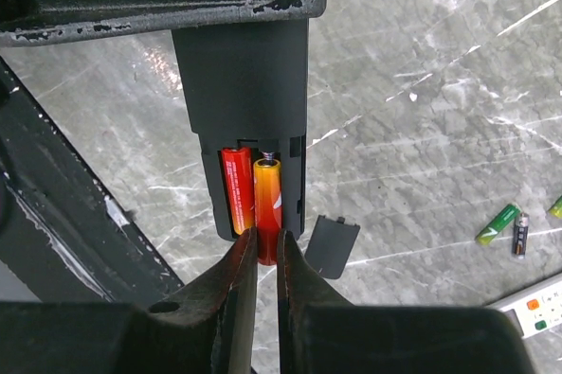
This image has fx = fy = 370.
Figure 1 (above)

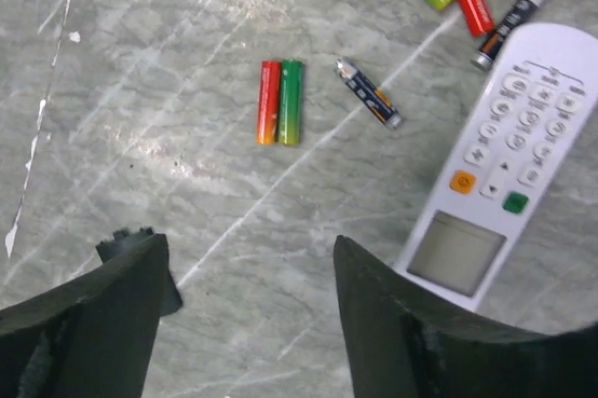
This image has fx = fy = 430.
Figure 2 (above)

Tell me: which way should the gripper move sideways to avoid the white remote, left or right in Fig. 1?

left

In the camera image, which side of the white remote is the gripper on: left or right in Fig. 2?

left

